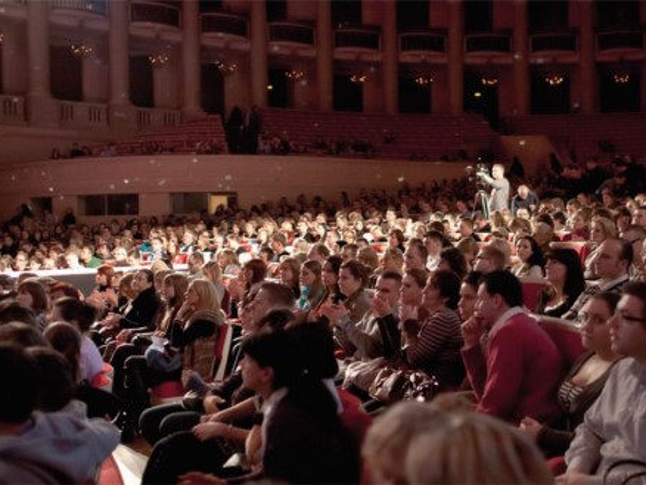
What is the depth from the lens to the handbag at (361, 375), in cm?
447.7
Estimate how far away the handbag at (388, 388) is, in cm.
407.4
